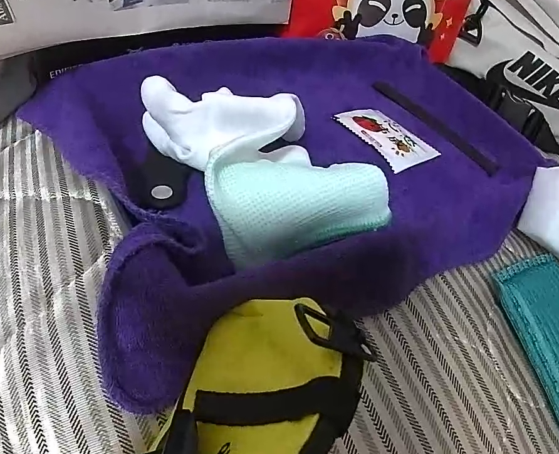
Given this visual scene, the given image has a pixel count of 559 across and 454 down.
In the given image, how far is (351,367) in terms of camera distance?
10.1cm

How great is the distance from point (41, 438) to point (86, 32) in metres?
0.241

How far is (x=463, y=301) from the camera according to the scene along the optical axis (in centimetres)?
19.0

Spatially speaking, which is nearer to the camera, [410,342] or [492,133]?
[410,342]

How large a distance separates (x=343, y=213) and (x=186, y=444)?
10.6cm

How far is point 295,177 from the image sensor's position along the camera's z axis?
153 mm

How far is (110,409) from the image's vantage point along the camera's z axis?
0.119 meters

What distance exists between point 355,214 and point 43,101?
0.646ft

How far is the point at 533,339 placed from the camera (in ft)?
0.553

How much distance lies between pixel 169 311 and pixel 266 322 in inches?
1.18

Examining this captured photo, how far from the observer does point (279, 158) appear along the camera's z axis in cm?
16.4

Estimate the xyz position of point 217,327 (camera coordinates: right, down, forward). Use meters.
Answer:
(-0.019, 0.031, 0.115)

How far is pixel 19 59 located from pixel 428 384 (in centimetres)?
34.0

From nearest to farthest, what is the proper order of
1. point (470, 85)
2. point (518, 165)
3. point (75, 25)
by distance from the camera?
point (75, 25) → point (518, 165) → point (470, 85)

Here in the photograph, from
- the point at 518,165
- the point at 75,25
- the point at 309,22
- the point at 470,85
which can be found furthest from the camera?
the point at 470,85

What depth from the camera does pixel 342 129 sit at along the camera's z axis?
270mm

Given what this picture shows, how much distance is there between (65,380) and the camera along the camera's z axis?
12.3cm

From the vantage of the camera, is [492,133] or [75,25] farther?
[492,133]

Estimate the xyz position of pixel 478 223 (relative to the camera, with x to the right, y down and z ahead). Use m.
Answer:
(0.109, -0.008, 0.192)

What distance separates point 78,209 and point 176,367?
0.376 feet

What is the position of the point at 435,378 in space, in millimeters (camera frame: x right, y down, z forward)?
(73, 64, 156)

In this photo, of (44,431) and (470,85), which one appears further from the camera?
(470,85)

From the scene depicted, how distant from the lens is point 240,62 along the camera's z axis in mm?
283
